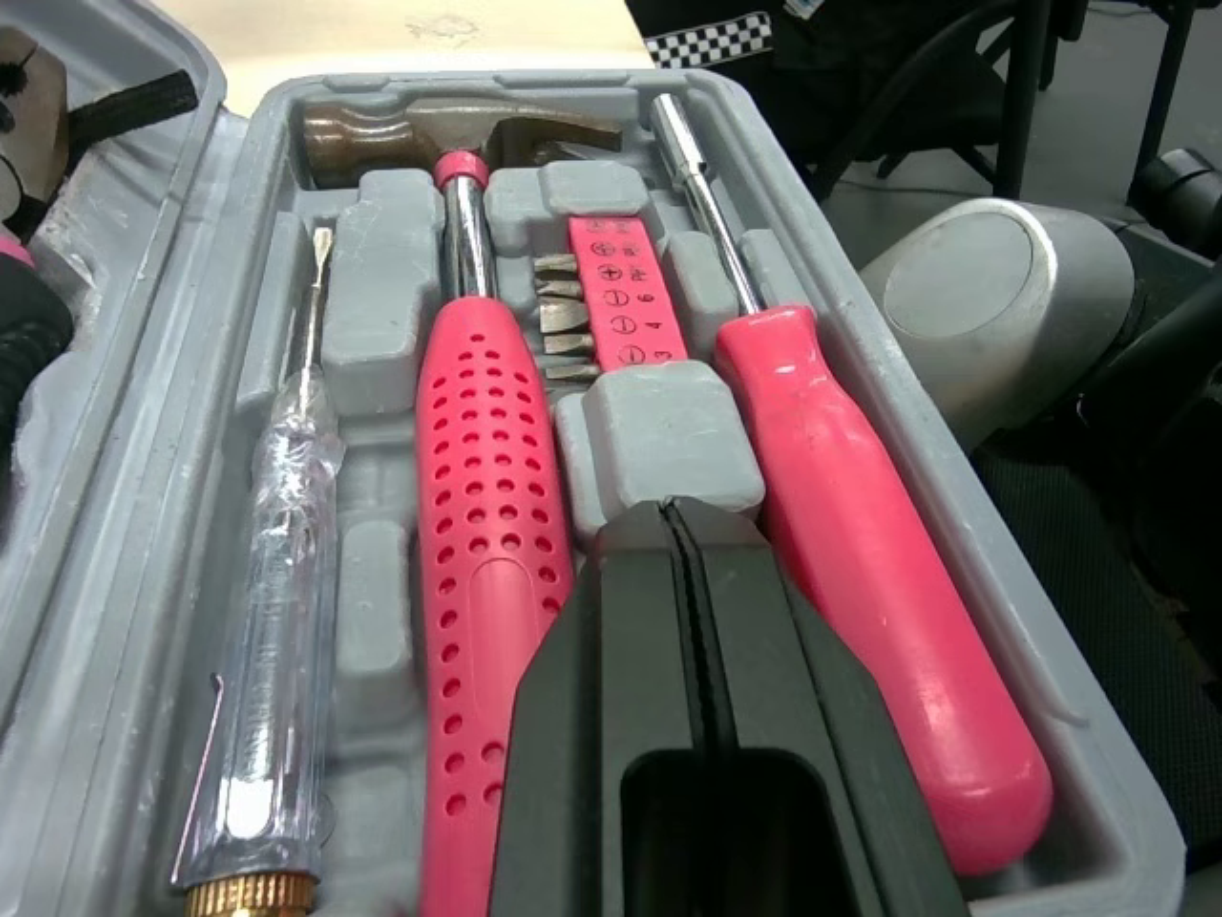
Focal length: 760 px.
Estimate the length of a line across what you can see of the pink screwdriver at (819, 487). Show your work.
Actual span: about 2.1 cm
Opposite edges: (764, 515), (887, 453)
Apparent span = sqrt((887 - 764)^2 + (515 - 453)^2) = 138 px
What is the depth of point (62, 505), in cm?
9.4
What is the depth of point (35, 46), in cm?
15.8
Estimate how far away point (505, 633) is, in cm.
9.3
